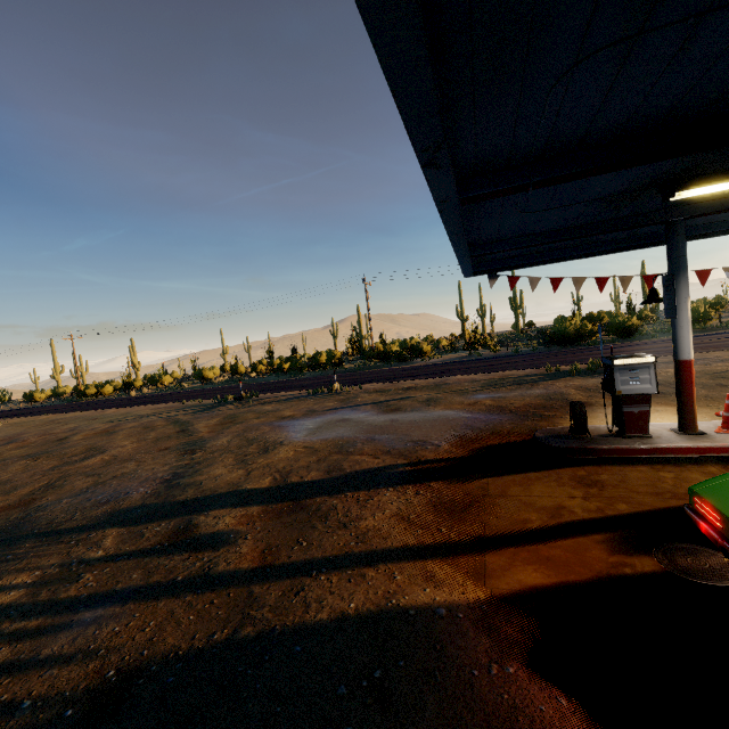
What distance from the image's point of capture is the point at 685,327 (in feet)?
21.6

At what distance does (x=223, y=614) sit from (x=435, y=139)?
15.9ft

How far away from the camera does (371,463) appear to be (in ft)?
25.7

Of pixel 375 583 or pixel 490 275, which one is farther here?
pixel 490 275

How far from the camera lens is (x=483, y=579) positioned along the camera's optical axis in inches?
151

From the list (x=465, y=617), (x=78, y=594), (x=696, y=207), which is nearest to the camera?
(x=465, y=617)

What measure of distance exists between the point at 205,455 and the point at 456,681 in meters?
9.39

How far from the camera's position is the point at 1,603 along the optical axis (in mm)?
4488

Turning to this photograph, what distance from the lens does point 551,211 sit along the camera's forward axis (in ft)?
19.0

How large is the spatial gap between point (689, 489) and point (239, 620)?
4.61 meters

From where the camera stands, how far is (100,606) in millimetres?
4195

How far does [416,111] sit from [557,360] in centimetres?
1918

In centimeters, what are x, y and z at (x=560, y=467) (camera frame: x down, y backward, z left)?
(181, -641, -346)

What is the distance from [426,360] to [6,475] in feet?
82.2

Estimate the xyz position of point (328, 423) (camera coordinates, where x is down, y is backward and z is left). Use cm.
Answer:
(199, -1234, 122)

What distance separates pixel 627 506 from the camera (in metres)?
4.89

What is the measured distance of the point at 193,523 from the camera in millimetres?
6004

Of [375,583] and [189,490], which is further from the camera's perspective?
[189,490]

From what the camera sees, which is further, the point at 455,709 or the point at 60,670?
the point at 60,670

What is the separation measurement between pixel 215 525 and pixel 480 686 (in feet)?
14.6

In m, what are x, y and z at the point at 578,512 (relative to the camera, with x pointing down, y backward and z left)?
(1.98, -4.90, -2.87)

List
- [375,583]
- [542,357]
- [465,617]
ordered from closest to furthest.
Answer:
1. [465,617]
2. [375,583]
3. [542,357]

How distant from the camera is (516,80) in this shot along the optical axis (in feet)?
8.37
